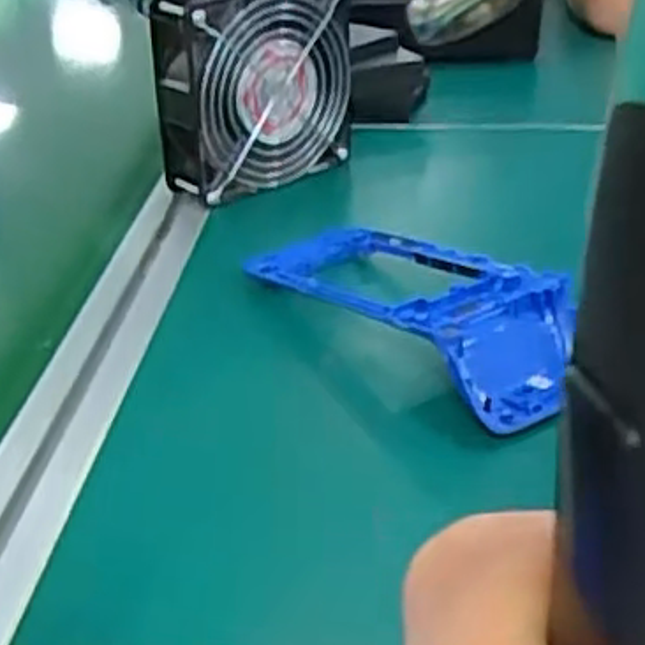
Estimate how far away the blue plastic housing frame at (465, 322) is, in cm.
51.2
